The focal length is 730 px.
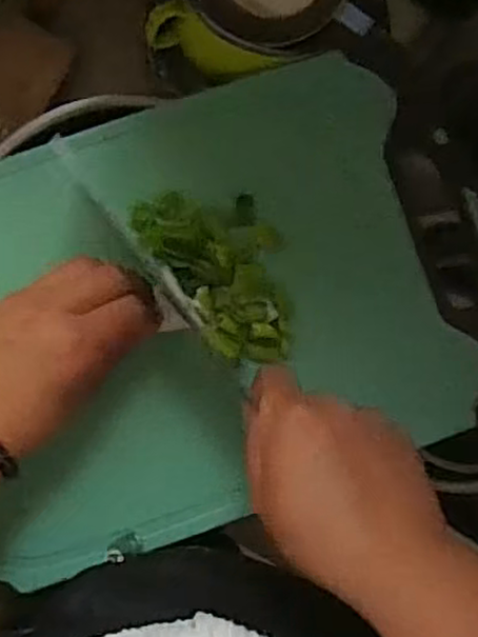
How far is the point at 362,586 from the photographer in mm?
349

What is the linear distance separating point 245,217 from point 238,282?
0.150 ft

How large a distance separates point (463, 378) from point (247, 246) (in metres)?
0.17

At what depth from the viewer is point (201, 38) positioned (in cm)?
49.2

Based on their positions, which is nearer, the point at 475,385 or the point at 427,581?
the point at 427,581

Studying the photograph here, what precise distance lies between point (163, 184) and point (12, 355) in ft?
0.56

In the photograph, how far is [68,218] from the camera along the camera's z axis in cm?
47.3

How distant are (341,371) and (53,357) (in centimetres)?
21.8

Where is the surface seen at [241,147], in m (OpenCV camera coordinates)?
(0.000, -0.117, 0.500)

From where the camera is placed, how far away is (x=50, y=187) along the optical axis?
0.47 meters

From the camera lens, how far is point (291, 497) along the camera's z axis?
363 millimetres

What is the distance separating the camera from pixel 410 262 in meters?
0.50

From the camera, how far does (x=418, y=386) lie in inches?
19.58

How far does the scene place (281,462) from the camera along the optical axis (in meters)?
0.37

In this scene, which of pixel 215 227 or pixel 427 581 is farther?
pixel 215 227

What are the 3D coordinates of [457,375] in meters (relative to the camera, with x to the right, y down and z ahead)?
(0.142, 0.037, 0.495)

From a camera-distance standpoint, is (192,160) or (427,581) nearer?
(427,581)

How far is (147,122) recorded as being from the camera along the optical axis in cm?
48.2

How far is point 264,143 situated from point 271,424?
21.7 centimetres

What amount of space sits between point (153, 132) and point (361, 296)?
0.591 feet

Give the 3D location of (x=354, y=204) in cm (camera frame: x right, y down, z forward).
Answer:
(7.7, -7.8, 50.3)
